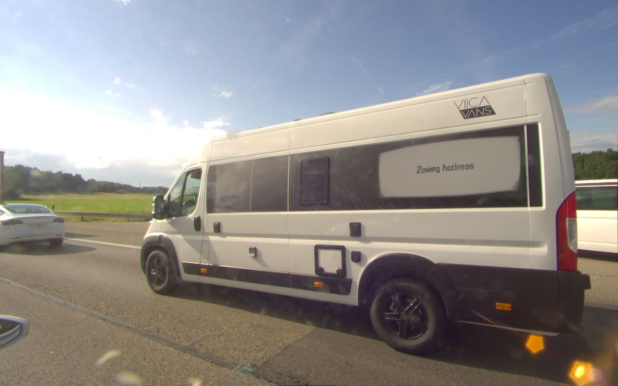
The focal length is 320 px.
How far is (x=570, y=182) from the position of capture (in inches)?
96.3

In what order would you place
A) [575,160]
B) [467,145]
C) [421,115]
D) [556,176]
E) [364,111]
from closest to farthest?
[575,160], [556,176], [467,145], [421,115], [364,111]

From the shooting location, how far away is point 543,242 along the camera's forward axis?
252cm

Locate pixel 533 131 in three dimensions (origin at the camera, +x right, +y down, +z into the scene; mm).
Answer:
(1827, -530, 2577)

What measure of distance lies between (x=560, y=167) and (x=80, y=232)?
18.1 metres

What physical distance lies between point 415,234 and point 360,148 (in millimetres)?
1052

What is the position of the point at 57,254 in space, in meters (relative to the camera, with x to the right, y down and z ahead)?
(-7.09, 1.52, 8.90)

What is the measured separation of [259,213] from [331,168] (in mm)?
1130

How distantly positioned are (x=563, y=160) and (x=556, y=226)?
0.50 meters

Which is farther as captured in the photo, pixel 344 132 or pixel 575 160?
pixel 344 132

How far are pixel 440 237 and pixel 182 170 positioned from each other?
3.92m

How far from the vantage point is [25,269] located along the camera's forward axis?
7.00m

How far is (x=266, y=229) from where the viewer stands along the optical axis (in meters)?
3.97

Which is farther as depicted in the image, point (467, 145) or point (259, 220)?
point (259, 220)

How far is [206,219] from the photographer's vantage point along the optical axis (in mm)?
4540

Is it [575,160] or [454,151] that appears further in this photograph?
[454,151]

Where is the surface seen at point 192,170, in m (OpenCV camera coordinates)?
(-1.80, -0.41, 4.85)

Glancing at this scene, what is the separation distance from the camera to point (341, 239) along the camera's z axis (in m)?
3.42

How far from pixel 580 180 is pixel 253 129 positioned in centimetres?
377

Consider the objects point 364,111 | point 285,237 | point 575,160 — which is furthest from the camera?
point 285,237

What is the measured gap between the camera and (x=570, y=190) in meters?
2.45

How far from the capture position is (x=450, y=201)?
2855 mm

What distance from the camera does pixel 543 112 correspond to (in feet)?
8.46
